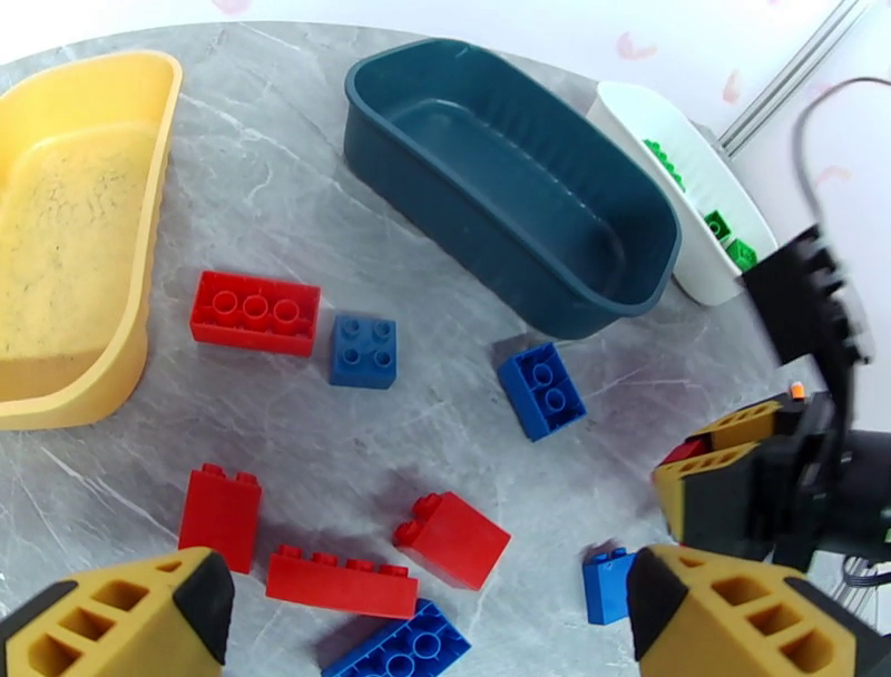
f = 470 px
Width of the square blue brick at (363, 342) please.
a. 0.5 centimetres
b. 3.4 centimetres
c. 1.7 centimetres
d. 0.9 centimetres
b. 3.4 centimetres
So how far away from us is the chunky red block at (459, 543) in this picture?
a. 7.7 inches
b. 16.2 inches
a. 7.7 inches
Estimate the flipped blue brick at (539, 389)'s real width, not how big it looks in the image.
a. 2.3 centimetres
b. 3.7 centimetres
b. 3.7 centimetres
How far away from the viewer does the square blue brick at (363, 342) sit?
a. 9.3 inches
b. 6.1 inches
a. 9.3 inches
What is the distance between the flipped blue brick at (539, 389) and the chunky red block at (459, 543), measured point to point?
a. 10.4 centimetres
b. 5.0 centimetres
a. 10.4 centimetres
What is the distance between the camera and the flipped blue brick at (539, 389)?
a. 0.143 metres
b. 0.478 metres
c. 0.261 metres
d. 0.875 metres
c. 0.261 metres
